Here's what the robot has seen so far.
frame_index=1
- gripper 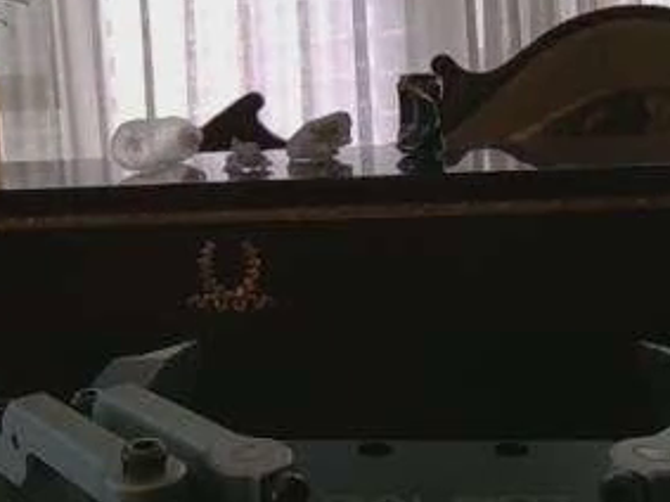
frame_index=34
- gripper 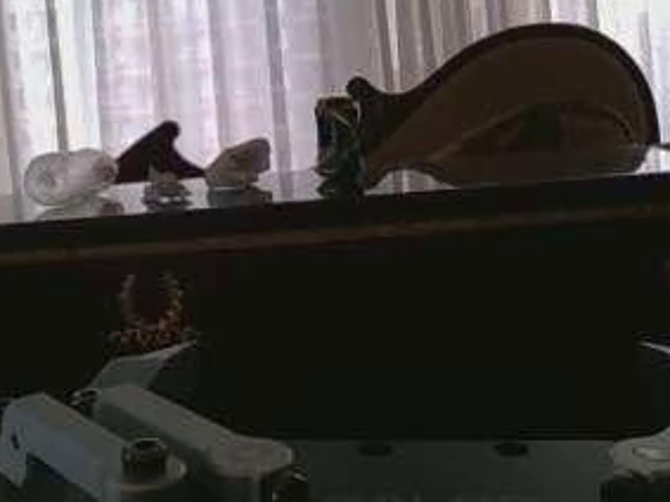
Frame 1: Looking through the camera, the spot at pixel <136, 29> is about 10.6 feet away.
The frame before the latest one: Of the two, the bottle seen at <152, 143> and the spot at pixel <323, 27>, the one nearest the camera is the bottle seen at <152, 143>.
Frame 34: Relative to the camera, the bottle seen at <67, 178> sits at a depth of 3.5 feet.
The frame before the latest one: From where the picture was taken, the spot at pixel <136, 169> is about 3.5 feet away.
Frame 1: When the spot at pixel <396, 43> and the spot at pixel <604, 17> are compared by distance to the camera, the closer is the spot at pixel <604, 17>.
